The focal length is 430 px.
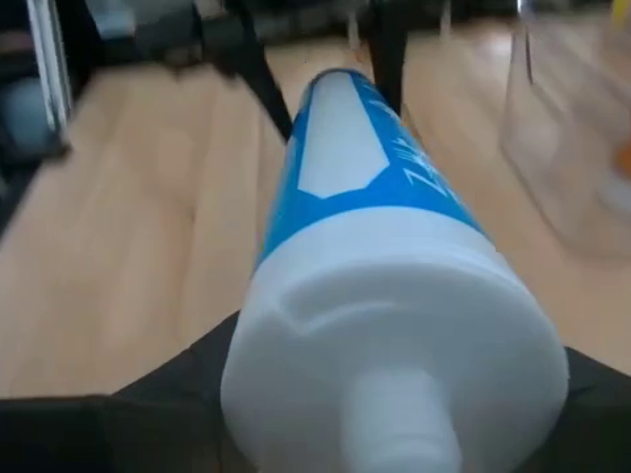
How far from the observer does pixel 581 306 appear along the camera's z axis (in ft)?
0.79

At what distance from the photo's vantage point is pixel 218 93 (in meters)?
0.47

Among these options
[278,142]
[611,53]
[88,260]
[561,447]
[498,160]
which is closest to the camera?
[561,447]

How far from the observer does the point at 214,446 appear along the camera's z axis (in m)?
0.06

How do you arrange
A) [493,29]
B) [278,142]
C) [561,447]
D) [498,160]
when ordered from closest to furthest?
[561,447]
[498,160]
[278,142]
[493,29]

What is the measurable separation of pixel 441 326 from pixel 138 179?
0.36 meters

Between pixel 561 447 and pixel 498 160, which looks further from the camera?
pixel 498 160

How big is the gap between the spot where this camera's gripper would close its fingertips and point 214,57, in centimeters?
16.5

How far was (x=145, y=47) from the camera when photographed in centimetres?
20.9

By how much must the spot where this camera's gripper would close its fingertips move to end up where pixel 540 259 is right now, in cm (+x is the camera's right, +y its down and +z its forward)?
(13.1, -0.4, 15.9)

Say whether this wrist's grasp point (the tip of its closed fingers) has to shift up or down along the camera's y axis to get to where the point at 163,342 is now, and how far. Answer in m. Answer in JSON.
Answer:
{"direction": "down", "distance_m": 0.044}

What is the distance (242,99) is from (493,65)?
0.893 ft

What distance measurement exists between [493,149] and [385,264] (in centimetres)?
33.7

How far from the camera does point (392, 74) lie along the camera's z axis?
0.22 m

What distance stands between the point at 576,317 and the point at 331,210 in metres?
0.23

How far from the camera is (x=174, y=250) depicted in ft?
1.01

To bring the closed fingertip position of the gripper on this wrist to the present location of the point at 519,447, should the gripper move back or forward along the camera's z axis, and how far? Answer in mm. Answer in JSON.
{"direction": "back", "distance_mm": 44}

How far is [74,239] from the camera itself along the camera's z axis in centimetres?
32.7

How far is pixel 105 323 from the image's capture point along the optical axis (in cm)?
26.9

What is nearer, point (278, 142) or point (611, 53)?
point (278, 142)

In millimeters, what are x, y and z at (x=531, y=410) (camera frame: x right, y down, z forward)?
(32, 26, 61)

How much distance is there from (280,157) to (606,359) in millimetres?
276

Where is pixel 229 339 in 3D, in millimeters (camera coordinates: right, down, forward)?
(-16, 19, 77)

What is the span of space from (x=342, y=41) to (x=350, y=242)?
0.53m

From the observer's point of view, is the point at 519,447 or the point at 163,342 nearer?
the point at 519,447

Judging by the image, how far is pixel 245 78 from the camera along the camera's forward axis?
0.22 metres

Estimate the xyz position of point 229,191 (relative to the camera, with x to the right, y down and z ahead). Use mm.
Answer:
(-70, -37, 349)
